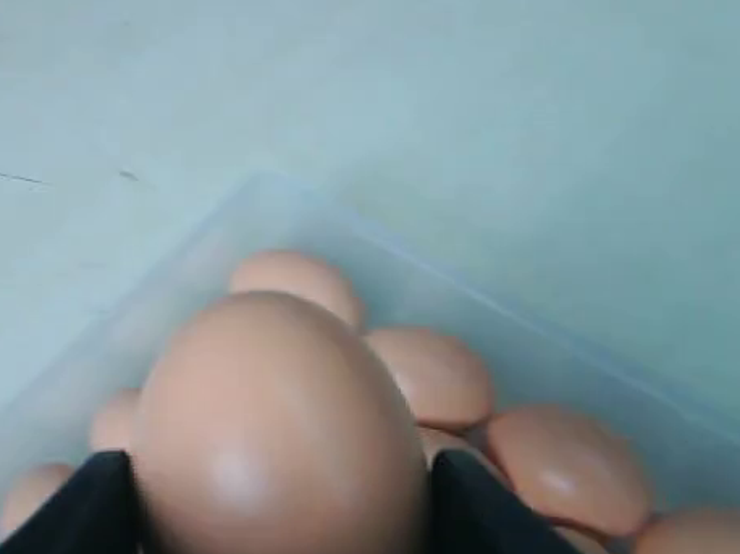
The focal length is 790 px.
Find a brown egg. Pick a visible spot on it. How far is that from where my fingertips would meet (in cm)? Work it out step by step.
Where the fingertips would meet: at (282, 512), depth ≈ 12.0 cm
Brown egg: at (280, 469), depth ≈ 10.0 cm
Ahead = object depth - fingertip depth = 10.0 - 12.0 = -2.0 cm
Right of the fingertips ≈ -0.1 cm
Down from the fingertips ≈ -1.1 cm
Distance = sqrt(ahead^2 + right^2 + down^2) = sqrt((-2.0)^2 + (-0.1)^2 + (-1.1)^2) = 2.3 cm
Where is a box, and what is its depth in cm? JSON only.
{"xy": [700, 461], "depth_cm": 31.9}
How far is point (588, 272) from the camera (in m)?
0.37
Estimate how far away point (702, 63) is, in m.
0.46
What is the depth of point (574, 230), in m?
0.39
